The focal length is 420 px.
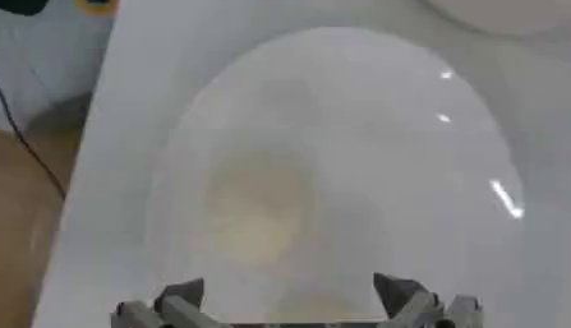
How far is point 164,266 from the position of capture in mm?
288

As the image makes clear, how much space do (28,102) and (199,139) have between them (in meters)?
0.63

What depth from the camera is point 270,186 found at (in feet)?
1.05

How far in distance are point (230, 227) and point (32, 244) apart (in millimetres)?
868

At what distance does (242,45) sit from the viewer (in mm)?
328

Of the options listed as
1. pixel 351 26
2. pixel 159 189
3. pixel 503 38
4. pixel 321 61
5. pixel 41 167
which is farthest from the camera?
pixel 41 167

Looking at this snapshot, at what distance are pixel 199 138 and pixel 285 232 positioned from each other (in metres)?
0.10

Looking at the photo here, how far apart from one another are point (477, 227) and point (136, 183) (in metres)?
0.29

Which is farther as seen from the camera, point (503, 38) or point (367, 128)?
point (503, 38)

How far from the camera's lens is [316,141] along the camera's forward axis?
0.33 m

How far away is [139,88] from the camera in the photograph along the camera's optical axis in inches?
12.02

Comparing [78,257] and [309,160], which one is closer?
[78,257]

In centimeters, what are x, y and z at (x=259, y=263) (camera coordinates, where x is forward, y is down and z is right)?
(31.6, 7.6, -2.0)

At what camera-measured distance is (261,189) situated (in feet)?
1.05

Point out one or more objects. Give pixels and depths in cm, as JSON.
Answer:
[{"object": "plate", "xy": [372, 123], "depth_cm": 34.4}]

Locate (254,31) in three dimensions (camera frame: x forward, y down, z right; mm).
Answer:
(332, -104, -24)

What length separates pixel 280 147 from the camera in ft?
1.06

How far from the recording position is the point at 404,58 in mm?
336
